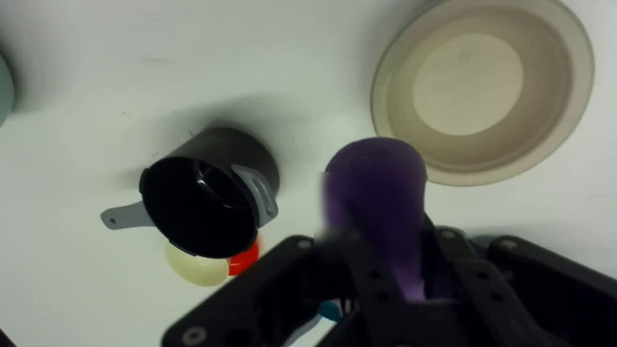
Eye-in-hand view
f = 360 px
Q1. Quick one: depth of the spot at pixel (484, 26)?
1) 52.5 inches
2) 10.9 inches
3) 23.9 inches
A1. 2

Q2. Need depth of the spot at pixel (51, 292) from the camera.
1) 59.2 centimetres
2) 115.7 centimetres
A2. 1

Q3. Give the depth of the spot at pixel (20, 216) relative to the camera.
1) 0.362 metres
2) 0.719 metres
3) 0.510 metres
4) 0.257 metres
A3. 3

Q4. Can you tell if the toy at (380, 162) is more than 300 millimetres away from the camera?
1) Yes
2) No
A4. 2

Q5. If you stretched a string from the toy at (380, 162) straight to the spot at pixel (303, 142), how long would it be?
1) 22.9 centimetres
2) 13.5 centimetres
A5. 1

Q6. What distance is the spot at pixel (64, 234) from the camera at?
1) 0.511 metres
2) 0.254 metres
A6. 1

